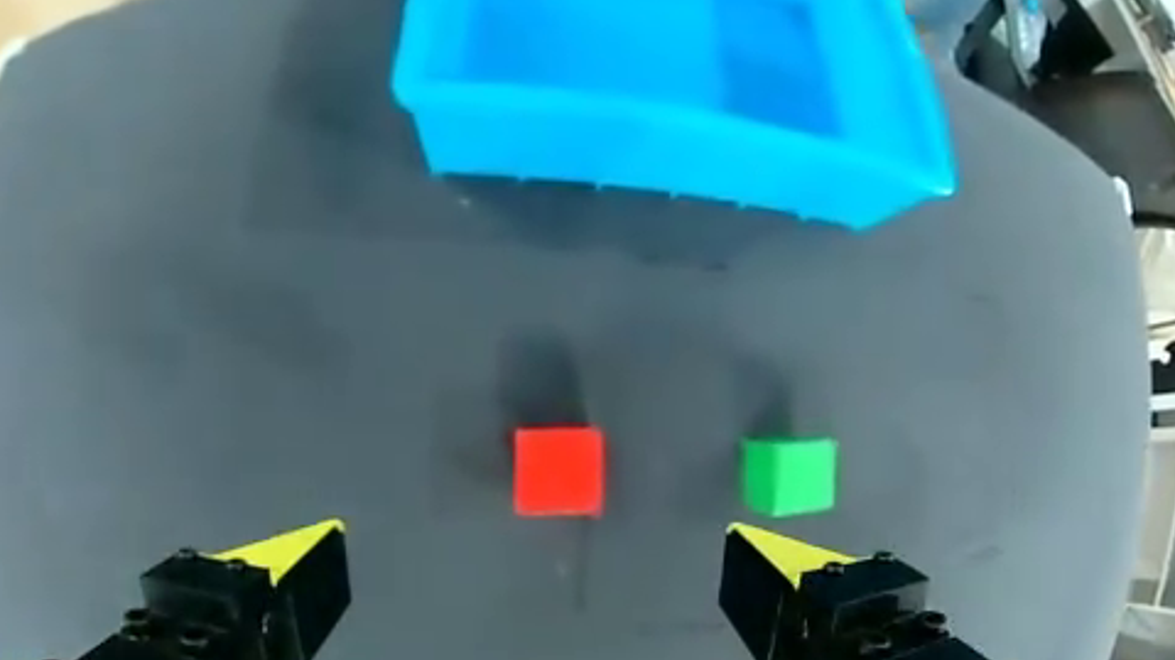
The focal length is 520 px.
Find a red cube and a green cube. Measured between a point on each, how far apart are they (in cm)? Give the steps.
Red cube: pixel (560, 467), depth ≈ 17.7 cm
Green cube: pixel (788, 472), depth ≈ 18.3 cm
Offset across the image ≈ 9.2 cm
Depth offset = 18.3 - 17.7 = 0.6 cm
Total distance = sqrt(offset across the image^2 + depth offset^2) = sqrt(9.2^2 + 0.6^2) = 9.2 cm
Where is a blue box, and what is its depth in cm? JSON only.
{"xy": [661, 45], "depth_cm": 23.3}
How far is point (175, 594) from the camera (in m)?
0.060
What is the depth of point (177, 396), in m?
0.193
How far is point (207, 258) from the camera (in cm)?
20.2
